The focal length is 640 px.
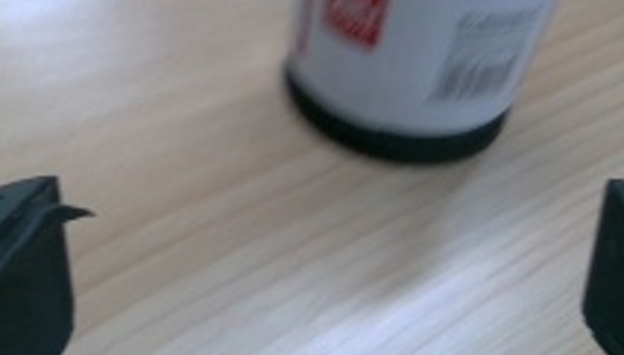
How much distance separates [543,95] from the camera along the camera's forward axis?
9.68 inches

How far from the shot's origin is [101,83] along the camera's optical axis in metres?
0.225

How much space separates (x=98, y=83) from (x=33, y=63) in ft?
0.087

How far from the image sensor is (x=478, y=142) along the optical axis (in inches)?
8.50

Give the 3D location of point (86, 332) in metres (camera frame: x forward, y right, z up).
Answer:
(0.161, -0.059, -0.040)

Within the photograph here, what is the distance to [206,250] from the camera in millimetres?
182

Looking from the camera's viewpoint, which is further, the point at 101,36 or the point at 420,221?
the point at 101,36

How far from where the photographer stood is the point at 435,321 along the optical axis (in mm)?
175

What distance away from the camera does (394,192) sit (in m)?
0.205

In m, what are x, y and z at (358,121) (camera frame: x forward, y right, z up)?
(0.206, 0.015, 0.018)

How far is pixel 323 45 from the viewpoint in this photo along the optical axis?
0.650ft

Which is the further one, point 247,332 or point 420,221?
point 420,221

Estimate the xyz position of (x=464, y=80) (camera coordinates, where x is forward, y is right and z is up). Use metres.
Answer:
(0.193, 0.045, 0.029)

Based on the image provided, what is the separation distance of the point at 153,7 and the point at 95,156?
85 millimetres

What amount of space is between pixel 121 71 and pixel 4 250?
16.4 cm

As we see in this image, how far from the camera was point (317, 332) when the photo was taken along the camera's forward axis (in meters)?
0.169

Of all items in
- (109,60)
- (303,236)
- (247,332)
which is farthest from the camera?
(109,60)

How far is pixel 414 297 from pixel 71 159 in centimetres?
11.5

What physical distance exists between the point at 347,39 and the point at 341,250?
62 millimetres

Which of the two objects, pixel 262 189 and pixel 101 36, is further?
pixel 101 36

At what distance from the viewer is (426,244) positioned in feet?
0.631

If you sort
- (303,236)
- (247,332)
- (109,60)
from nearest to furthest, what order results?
(247,332)
(303,236)
(109,60)

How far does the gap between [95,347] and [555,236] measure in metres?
0.140
